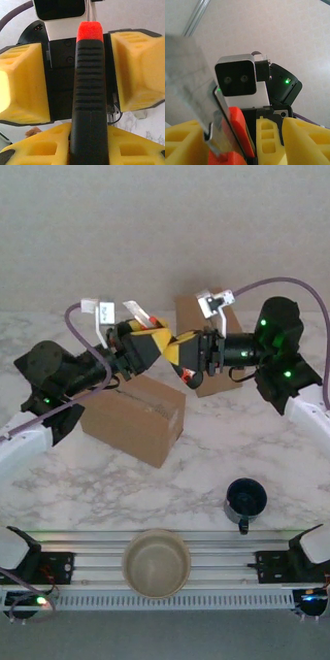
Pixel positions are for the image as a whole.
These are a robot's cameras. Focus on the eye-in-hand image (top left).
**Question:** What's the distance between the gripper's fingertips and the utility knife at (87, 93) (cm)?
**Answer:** 4.3cm

